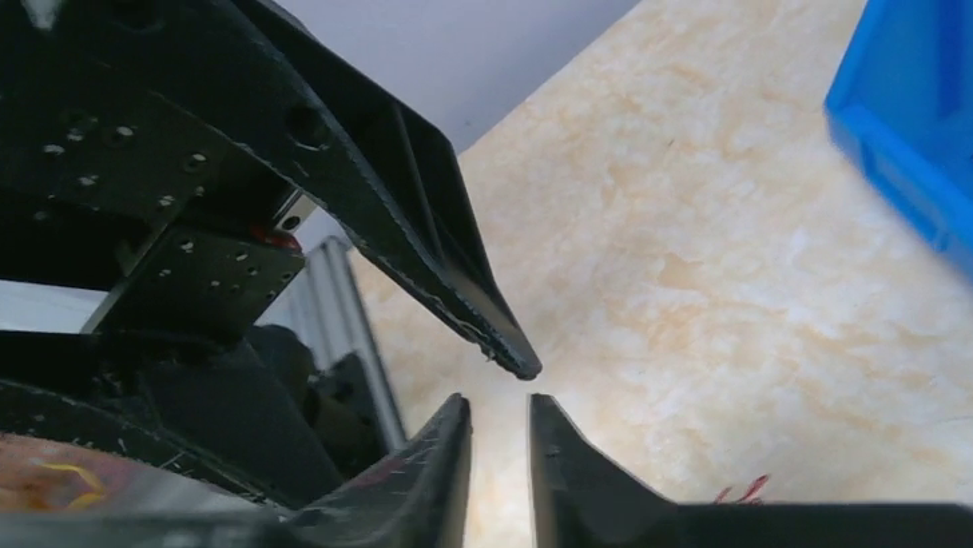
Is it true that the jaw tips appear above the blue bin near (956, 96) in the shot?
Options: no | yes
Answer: no
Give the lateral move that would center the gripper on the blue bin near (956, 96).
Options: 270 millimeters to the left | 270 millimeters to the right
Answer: 270 millimeters to the right
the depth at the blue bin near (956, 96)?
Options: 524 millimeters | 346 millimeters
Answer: 346 millimeters
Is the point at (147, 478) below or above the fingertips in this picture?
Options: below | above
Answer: below
